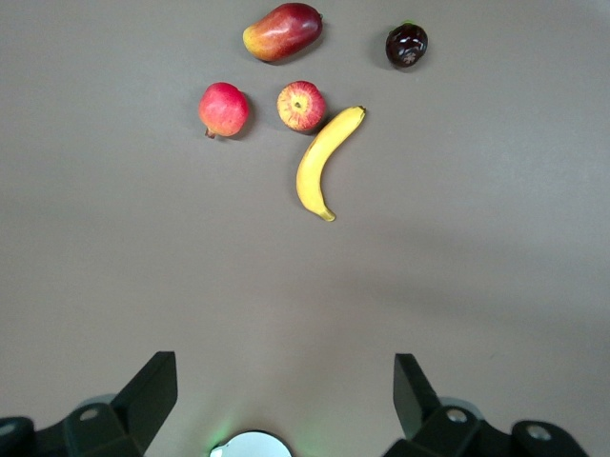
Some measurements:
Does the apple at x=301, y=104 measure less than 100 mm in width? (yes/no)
yes
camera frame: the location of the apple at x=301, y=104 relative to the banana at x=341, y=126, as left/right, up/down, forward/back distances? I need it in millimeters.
62 mm left; 25 mm up; 27 mm back
